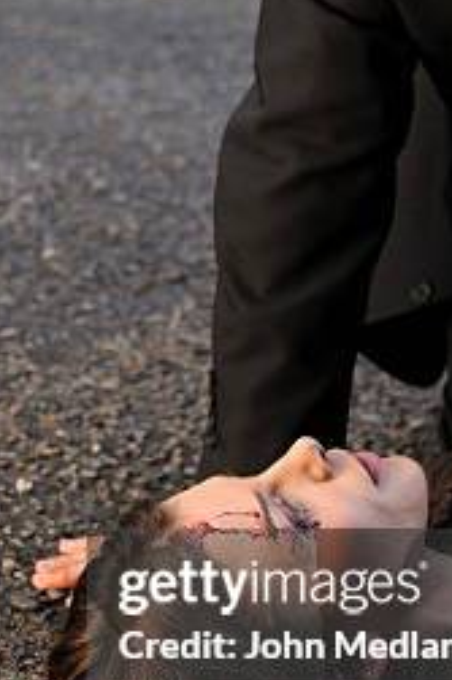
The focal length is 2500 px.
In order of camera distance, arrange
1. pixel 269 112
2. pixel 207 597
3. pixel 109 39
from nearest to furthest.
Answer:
1. pixel 207 597
2. pixel 269 112
3. pixel 109 39

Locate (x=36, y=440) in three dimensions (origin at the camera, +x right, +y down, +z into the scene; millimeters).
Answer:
(-280, 148, 3691)

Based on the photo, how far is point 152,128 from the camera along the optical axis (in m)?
5.68

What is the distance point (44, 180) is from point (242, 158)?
2.12 meters

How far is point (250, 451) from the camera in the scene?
10.00ft

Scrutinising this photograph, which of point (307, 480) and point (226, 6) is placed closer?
point (307, 480)

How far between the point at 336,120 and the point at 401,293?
488mm

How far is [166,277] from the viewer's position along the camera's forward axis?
458 centimetres

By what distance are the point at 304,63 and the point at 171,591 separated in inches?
29.5

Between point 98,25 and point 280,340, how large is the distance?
3887mm

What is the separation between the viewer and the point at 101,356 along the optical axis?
4.11 m

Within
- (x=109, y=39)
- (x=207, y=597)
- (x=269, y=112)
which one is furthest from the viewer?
(x=109, y=39)

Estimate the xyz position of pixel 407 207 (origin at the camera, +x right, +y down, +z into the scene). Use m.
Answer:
(0.25, -0.18, 3.45)

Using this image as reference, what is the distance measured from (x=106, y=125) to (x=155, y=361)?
169 cm

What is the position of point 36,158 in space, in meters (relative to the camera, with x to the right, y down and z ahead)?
(-0.40, -0.39, 5.33)

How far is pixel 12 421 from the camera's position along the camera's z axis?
377cm

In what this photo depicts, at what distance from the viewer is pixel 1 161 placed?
530cm

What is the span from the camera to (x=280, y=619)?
8.56ft

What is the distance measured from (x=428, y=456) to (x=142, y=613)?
3.98ft

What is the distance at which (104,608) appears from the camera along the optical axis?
8.66 feet

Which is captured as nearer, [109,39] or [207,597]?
[207,597]

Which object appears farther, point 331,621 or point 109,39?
point 109,39

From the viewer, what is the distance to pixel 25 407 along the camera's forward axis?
383 cm
